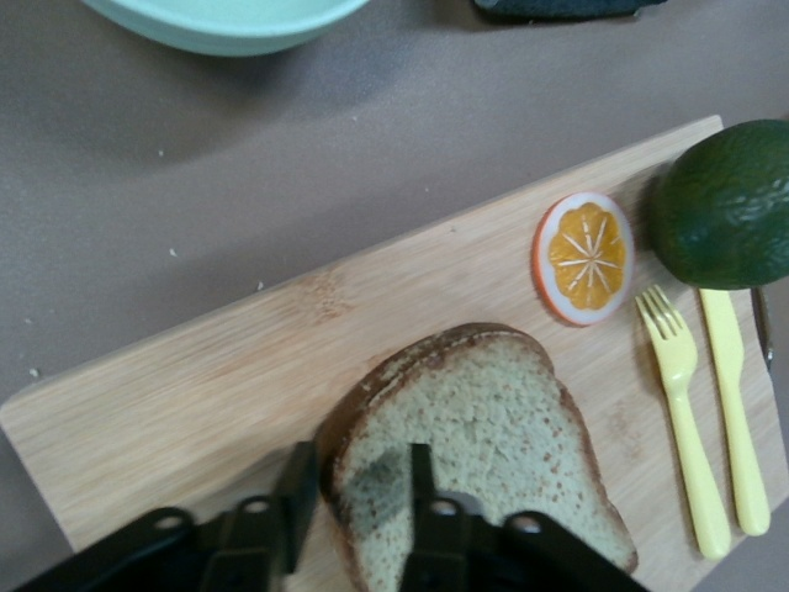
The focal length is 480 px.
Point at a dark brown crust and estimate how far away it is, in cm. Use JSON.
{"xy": [343, 419], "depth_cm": 16.2}
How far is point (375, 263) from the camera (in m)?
0.176
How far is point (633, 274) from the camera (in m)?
0.223
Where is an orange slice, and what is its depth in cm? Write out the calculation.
Location: (584, 249)
Opposite edges: (583, 193), (583, 324)
Size in the image = 324 − 193 = 131 px
Actual size ≈ 5.8 cm
Depth = focal length × actual size ÷ size in the image = 480 × 5.8 ÷ 131 = 21.3 cm
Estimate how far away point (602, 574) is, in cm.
9.3
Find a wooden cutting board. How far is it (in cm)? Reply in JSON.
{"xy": [185, 418], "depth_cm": 15.2}
